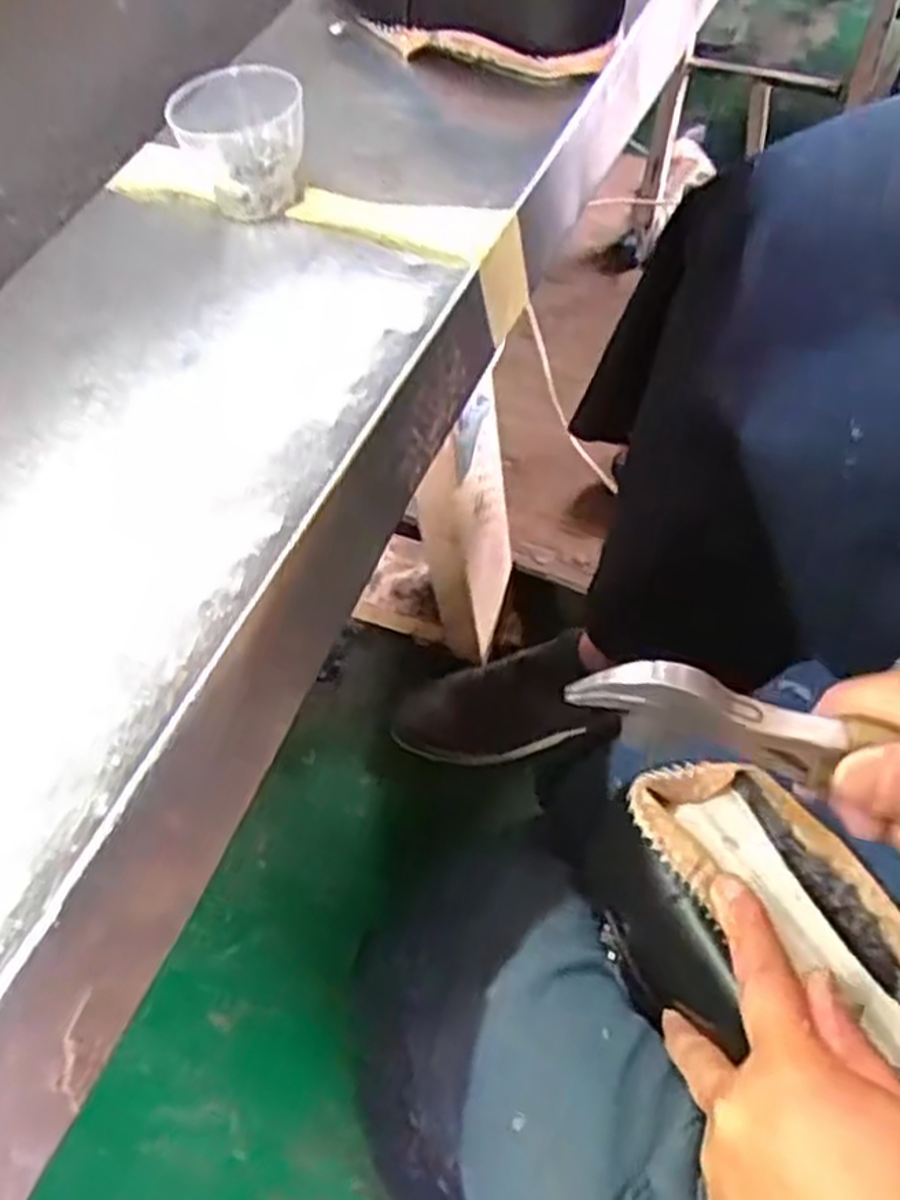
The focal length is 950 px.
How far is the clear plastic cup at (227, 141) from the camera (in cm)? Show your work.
Endpoints: (243, 64), (243, 221)
True size ≈ 8.0 cm
Size in pixels = 221 − 64 = 157 px
Distance from the camera = focal length × true size / size in pixels = 950 × 8.0 / 157 = 48.4 cm
